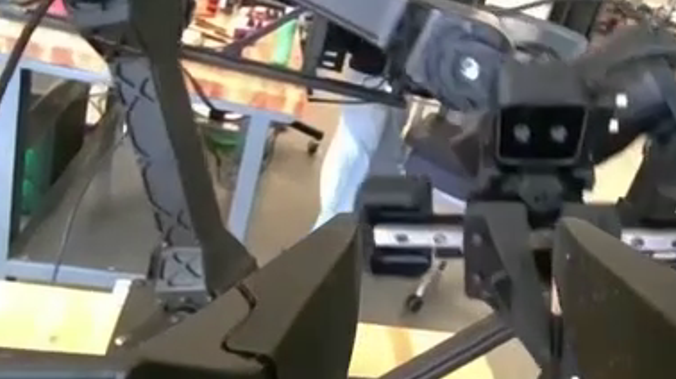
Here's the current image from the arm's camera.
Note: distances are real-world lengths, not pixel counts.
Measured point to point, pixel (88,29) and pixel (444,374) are 403 millimeters apart.
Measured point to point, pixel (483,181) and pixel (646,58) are 122 millimeters apart.
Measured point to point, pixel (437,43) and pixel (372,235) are 124 millimeters apart.
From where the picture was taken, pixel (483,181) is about 302 millimeters away.
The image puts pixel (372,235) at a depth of 312 millimeters.
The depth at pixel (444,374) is 530 millimeters.
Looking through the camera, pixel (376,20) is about 358 millimeters away.
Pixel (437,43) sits 343 millimeters from the camera.
